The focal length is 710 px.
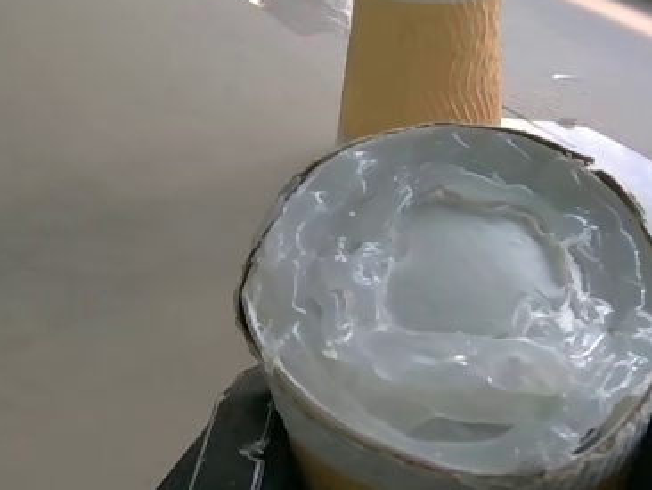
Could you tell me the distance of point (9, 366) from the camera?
0.222m

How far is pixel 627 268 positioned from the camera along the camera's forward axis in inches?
2.84

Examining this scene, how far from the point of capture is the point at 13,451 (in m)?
0.197

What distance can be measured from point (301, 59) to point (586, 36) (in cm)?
16.8

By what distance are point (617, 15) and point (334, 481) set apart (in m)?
0.442

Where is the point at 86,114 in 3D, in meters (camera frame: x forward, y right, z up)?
(0.346, -0.112, 0.061)

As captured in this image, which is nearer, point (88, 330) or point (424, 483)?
point (424, 483)

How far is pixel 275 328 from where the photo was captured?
0.227 ft

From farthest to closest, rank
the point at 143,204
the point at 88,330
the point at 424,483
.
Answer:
the point at 143,204, the point at 88,330, the point at 424,483

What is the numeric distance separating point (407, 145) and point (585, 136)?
10.19 inches

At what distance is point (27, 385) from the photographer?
216 millimetres

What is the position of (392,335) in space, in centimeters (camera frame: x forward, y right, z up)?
(6.9, 0.7, -0.9)

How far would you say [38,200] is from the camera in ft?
0.956

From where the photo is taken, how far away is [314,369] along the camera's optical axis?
6.6 cm

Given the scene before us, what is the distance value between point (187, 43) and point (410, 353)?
0.376 meters

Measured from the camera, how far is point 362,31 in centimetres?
24.8

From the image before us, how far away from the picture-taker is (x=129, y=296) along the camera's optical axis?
0.245m

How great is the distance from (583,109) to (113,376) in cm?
24.9

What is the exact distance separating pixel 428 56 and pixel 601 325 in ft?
0.604

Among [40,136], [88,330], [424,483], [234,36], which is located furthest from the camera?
[234,36]

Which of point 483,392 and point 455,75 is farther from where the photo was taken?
point 455,75

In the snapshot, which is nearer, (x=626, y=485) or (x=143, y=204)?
(x=626, y=485)

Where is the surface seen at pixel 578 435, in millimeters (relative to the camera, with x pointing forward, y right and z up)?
(60, 22, -17)
